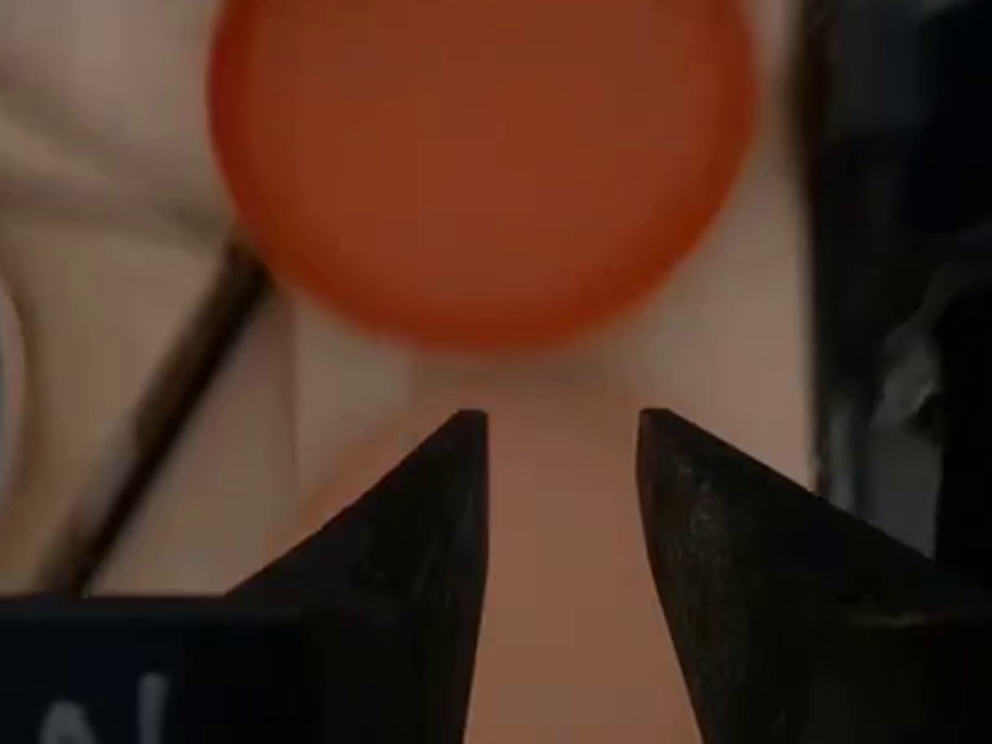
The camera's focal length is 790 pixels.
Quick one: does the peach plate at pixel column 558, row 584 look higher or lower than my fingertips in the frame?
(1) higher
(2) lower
2
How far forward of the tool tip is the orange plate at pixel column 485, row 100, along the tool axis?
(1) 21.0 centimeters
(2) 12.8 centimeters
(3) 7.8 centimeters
1
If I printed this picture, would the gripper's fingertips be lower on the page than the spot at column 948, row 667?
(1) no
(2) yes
1
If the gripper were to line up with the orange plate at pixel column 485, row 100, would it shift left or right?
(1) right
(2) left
2
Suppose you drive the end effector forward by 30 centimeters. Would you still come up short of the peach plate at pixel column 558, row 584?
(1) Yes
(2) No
2
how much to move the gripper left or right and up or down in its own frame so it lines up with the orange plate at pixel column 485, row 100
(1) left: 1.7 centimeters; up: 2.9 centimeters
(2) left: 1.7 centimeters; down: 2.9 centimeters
1
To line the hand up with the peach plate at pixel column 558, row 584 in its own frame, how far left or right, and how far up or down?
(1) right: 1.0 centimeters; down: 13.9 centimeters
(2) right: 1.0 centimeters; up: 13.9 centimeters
1
